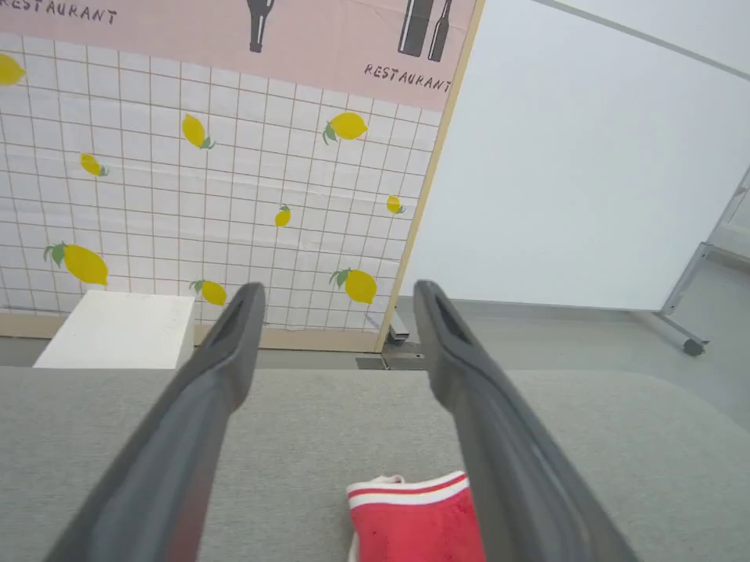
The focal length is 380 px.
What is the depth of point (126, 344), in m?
0.691
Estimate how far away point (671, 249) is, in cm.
128.8
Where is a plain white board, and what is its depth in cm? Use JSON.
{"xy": [605, 133], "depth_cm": 103.1}
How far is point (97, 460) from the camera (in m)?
0.265
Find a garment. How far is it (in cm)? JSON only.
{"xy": [414, 516], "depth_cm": 23.8}
